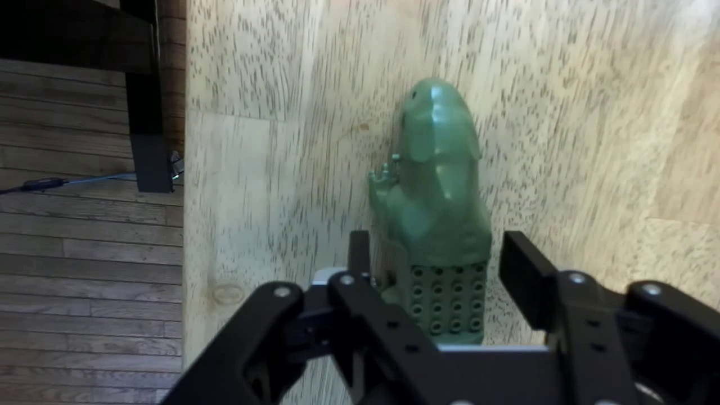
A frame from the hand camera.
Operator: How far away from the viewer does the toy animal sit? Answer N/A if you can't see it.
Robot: 14.6 cm.
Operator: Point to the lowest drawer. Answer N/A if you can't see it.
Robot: N/A
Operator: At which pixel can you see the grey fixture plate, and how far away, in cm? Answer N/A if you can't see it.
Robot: N/A
